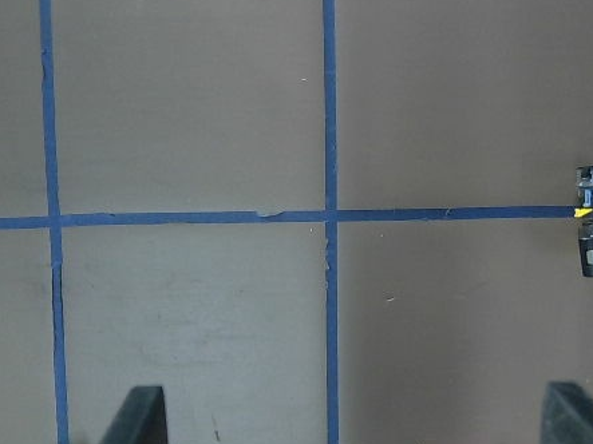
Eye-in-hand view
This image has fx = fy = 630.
Q1. Find the real distance, not the image one, between pixel 159,286 and pixel 158,431. [inches] Just the number.
A1. 16.3

Q2. Straight-line distance, pixel 90,173 to pixel 481,221, in inches? Just the number.
A2. 13.2

Q3. Tell me if pixel 83,166 is nearer to the camera than 50 inches. Reply YES or NO.
A3. YES

Q4. Say whether pixel 115,226 is located less than 9 inches from the camera that shot this. Reply YES or NO.
A4. NO

Q5. pixel 158,431 vs pixel 90,173, which is further away
A5. pixel 90,173

